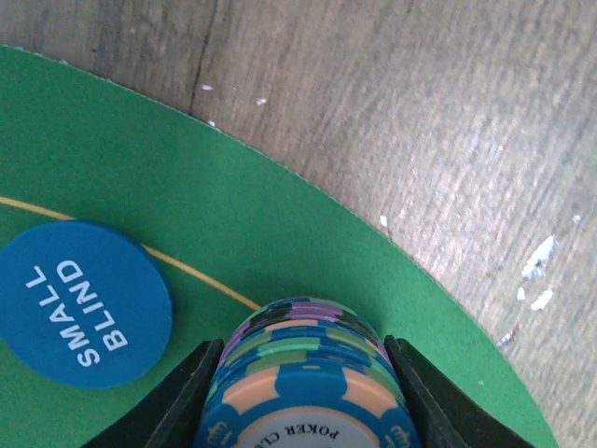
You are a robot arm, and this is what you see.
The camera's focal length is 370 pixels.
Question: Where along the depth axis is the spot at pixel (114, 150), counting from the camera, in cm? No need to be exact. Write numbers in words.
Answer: Nine centimetres

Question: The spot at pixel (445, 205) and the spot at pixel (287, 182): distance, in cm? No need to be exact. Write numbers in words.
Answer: Four centimetres

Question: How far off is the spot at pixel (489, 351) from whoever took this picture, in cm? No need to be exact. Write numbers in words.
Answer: Ten centimetres

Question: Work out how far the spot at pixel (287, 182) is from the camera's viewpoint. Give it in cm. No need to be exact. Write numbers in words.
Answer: Nine centimetres

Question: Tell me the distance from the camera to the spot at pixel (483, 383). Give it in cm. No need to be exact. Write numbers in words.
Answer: Eleven centimetres

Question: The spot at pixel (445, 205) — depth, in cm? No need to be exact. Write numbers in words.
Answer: Nine centimetres

